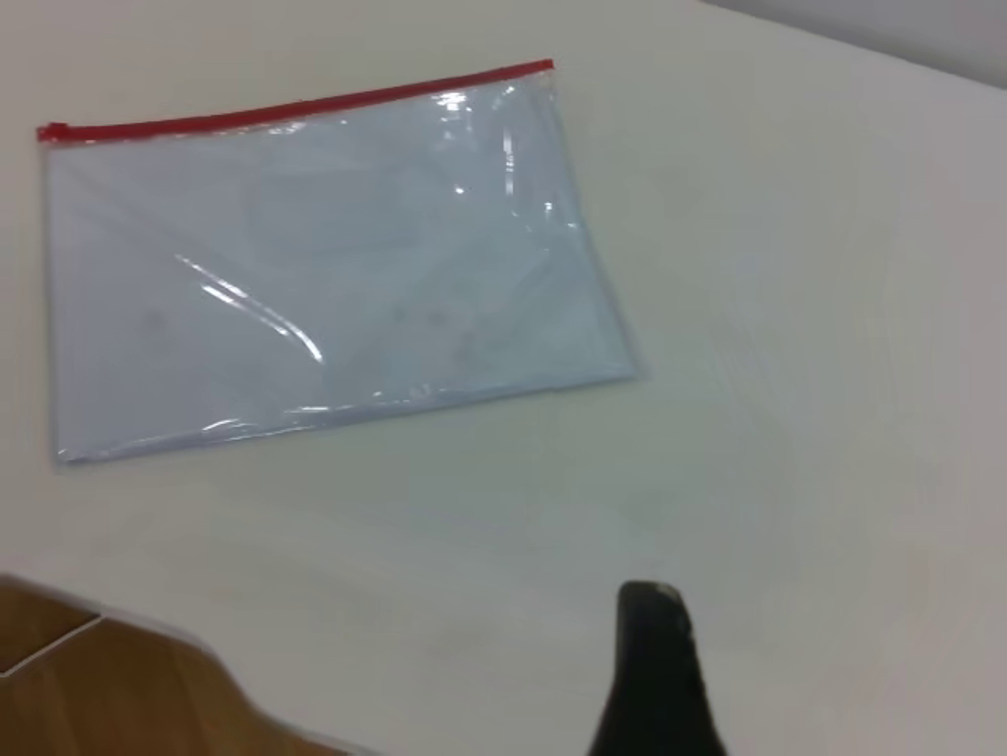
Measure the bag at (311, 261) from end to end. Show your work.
Actual span: about 31.2 cm
Opposite edges: (49, 296), (584, 226)
Span in pixels = sqrt((584 - 49)^2 + (296 - 226)^2) = 540 px
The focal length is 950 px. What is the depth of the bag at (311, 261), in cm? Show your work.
Depth = focal length * actual span / span in pixels = 950 * 31.2 / 540 = 54.9 cm
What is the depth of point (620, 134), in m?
0.639
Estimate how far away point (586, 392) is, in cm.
53.9
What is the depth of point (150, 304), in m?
0.539
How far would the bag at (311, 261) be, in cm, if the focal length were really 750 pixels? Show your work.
Depth = focal length * actual span / span in pixels = 750 * 31.2 / 540 = 43.3 cm
